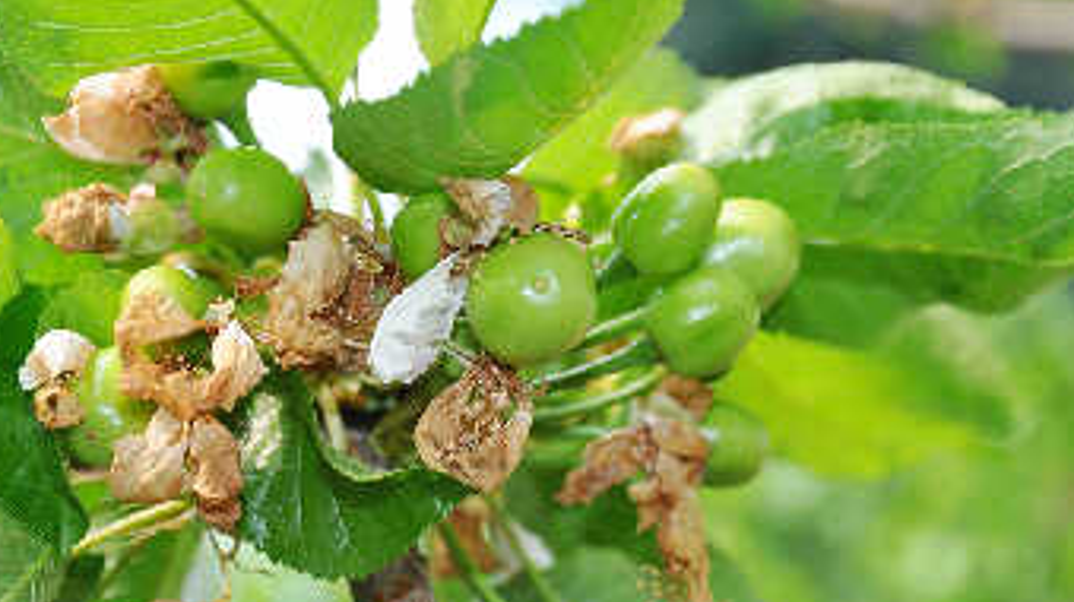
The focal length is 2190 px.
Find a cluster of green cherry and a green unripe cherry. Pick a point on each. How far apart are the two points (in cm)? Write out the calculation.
Cluster of green cherry: pixel (514, 289), depth ≈ 21.5 cm
Green unripe cherry: pixel (533, 299), depth ≈ 21.4 cm
Gap in the image plane ≈ 0.2 cm
Depth gap = 21.5 − 21.4 = 0.1 cm
Total distance = √(gap in the image plane² + depth gap²) = √(0.2² + 0.1²) = 0.2 cm
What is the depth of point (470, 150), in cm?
20.5
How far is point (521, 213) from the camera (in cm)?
22.0
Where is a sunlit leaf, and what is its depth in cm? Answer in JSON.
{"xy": [511, 87], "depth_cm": 19.7}
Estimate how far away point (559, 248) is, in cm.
21.7
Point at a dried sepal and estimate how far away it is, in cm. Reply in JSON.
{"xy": [327, 296], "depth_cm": 21.9}
